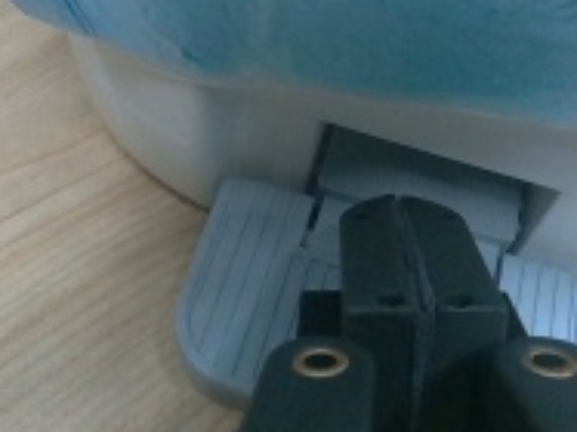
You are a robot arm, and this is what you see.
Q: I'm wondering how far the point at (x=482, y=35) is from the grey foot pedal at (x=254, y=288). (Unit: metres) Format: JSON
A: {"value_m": 0.057}
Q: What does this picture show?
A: A dark gripper is in front of a grey, ridged pedal-like part at the base of a whitish object with something blue on top, on a wood-look surface.
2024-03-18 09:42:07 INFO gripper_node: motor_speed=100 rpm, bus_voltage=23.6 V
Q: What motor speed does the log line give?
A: 100 rpm
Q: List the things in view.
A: Dark gripper, grey ridged pedal-like pieces, whitish rounded base, blue covering, wood-grain surface
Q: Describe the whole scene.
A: A rounded, whitish object stands on a light wood-grain surface, with a blue, slightly translucent-looking covering along its top. Grey ridged pieces stick out from its base near a rectangular opening. The dark jaws of a gripper, with brass-coloured rings, fill the lower part of the view.
